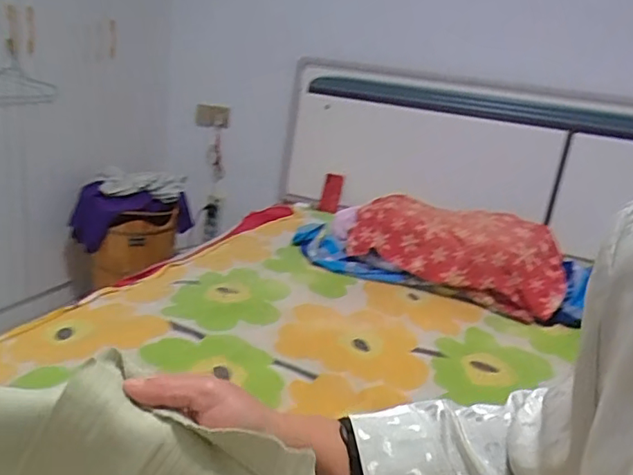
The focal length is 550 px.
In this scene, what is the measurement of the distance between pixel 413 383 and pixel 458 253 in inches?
20.39

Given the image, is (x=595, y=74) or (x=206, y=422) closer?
(x=206, y=422)

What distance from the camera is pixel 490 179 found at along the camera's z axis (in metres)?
1.915

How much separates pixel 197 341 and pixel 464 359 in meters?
0.576

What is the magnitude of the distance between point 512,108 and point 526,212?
1.231 feet

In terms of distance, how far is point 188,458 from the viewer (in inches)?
12.92

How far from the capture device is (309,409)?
0.995 metres

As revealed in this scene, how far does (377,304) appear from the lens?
145.9 centimetres

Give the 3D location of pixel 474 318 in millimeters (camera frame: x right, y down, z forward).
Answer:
(397, 204, 1412)

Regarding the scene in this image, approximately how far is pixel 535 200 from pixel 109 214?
4.965ft

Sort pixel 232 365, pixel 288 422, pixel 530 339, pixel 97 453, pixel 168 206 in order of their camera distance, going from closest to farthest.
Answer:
pixel 97 453
pixel 288 422
pixel 232 365
pixel 530 339
pixel 168 206

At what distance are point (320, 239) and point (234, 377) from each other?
760mm

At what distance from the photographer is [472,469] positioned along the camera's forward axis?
0.359 meters

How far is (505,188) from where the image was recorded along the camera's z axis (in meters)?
1.920

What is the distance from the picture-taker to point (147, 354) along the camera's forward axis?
1.020 meters

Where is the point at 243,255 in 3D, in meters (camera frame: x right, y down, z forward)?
(-0.222, 0.056, 1.653)

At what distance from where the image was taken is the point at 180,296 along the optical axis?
1324 mm

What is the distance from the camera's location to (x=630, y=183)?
71.67 inches

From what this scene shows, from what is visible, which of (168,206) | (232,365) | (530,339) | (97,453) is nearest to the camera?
(97,453)

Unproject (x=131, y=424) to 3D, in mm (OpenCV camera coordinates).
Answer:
(-113, 114, 330)

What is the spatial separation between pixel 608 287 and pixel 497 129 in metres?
1.734

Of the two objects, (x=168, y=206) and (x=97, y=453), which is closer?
(x=97, y=453)

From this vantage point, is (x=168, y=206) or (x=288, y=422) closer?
(x=288, y=422)
